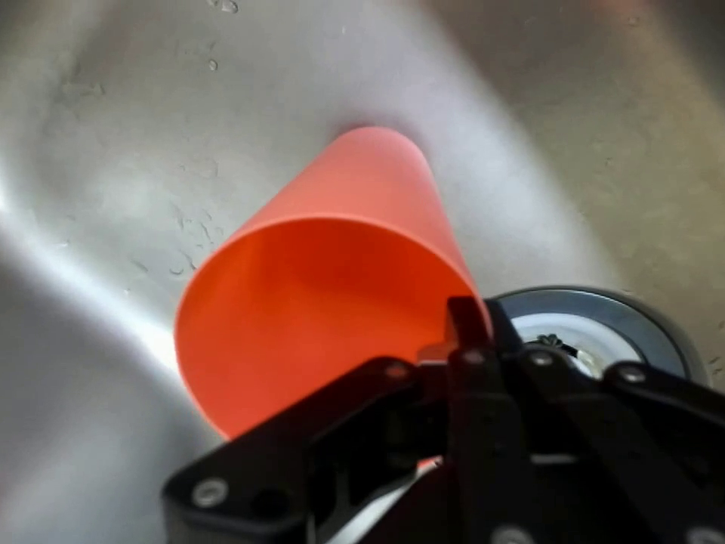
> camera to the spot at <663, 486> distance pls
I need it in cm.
7.8 cm
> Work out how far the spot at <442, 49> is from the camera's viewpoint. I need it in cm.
26.7 cm
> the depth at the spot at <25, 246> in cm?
33.2 cm
